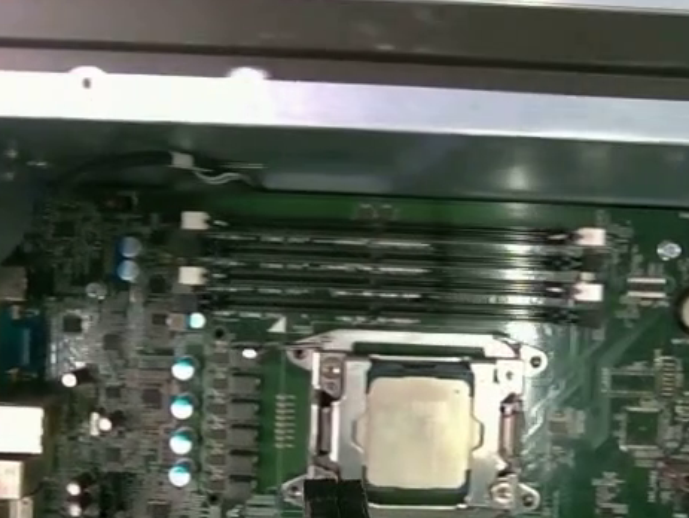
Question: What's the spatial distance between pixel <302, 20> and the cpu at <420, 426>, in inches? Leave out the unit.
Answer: 7

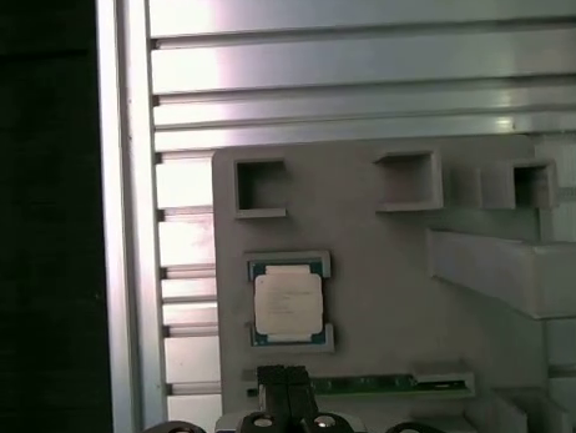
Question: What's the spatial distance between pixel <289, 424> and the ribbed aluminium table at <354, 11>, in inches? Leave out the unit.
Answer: 12

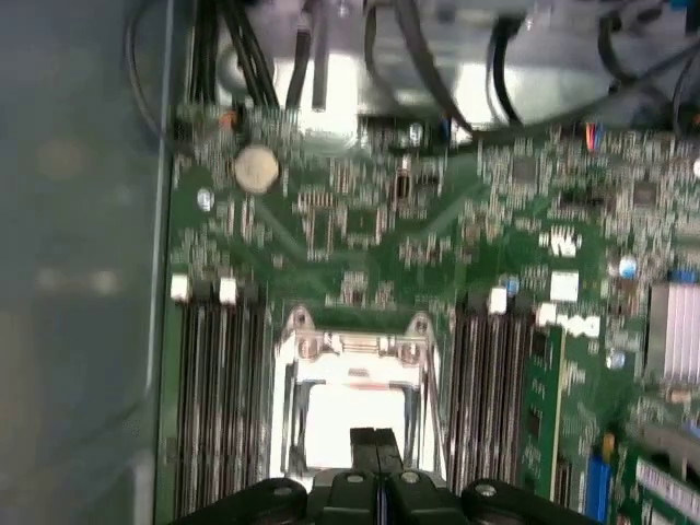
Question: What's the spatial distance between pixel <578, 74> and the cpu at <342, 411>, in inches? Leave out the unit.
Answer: 8

